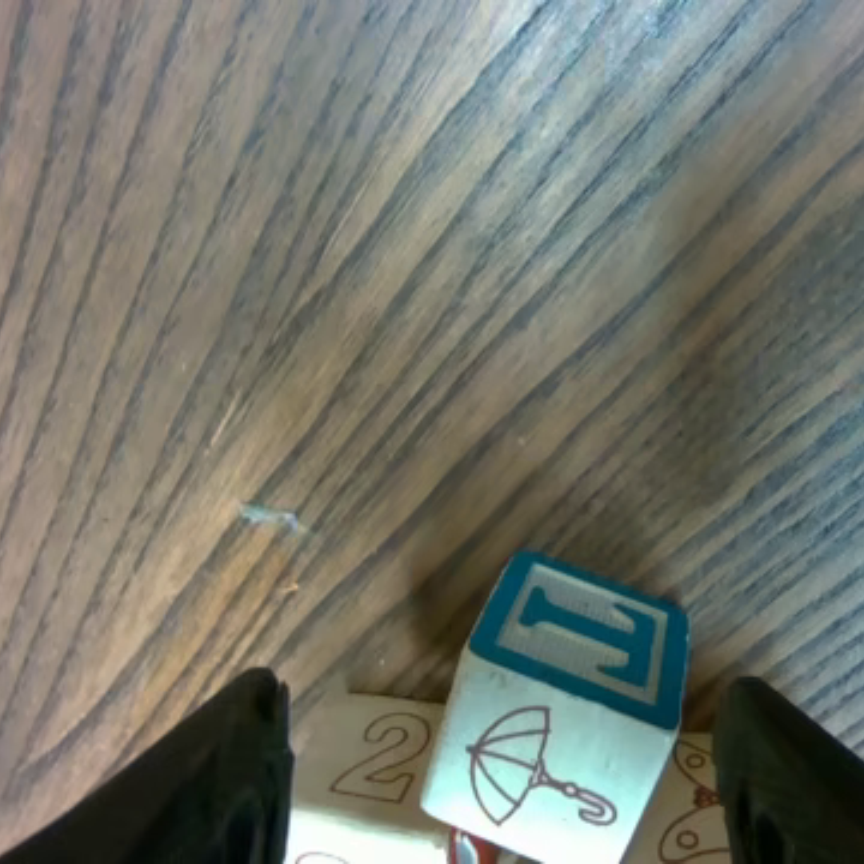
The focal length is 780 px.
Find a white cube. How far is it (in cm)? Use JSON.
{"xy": [558, 735], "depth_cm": 10.2}
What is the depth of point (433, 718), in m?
0.139
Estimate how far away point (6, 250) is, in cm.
13.5
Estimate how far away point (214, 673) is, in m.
0.156
